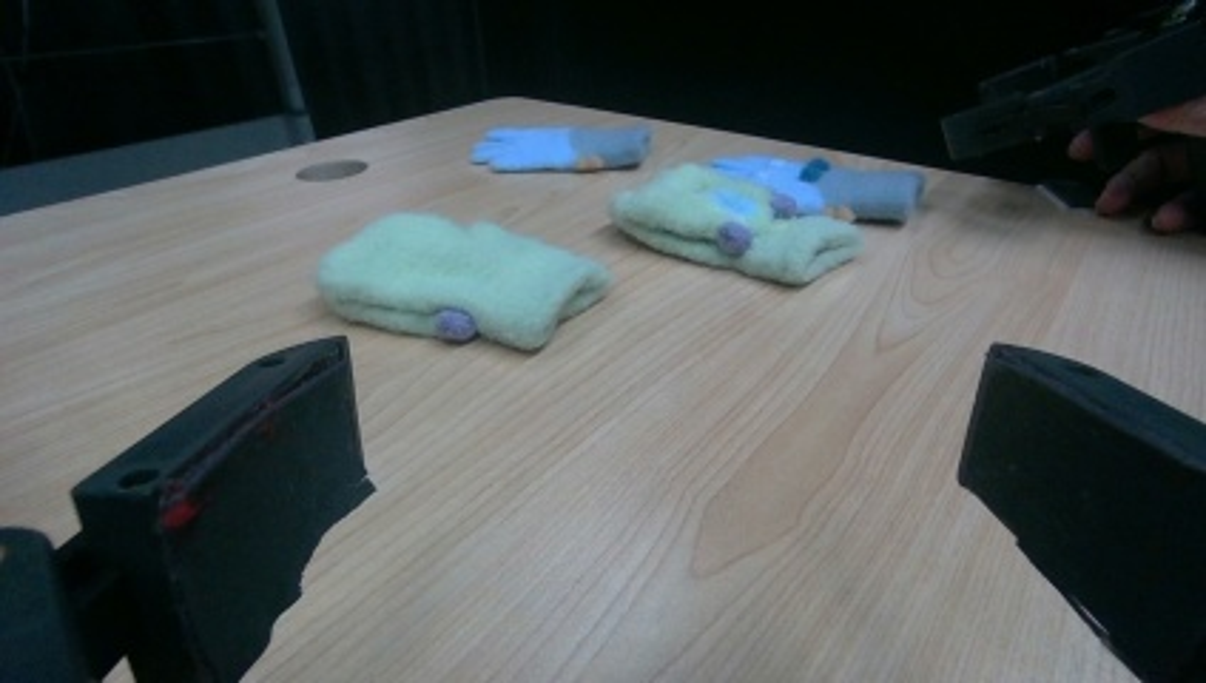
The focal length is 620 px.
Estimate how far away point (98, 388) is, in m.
0.225
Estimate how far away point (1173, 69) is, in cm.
26.8
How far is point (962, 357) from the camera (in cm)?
23.0
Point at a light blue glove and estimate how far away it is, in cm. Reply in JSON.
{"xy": [513, 149], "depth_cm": 44.9}
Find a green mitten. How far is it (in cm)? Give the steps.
Pixel: (433, 277)
Edges: (323, 260), (596, 301)
Span in pixels = √((596 − 323)² + (301 − 260)²) = 276 px
Physical span ≈ 11.6 cm
Depth = focal length × physical span ÷ span in pixels = 620 × 11.6 ÷ 276 = 26.1 cm
